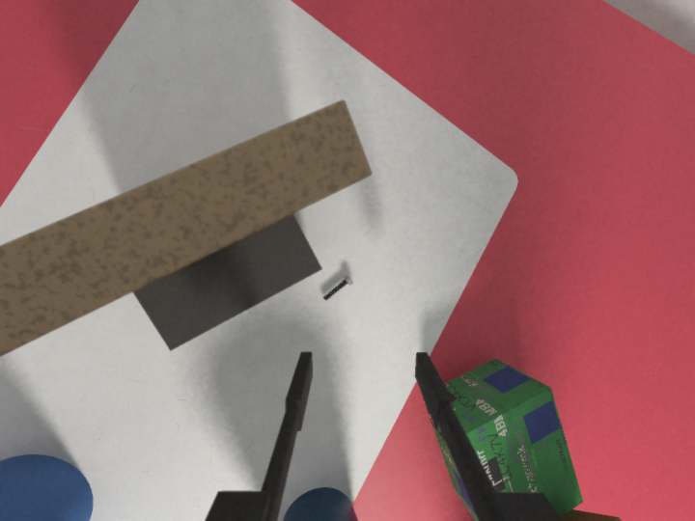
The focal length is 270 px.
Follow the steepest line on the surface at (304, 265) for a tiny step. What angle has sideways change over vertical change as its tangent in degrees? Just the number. 90
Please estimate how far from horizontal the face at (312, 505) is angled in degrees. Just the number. 83
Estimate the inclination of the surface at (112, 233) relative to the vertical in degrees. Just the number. 77
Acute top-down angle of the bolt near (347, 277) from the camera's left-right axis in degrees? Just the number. 38
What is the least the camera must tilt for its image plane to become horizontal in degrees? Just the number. 12
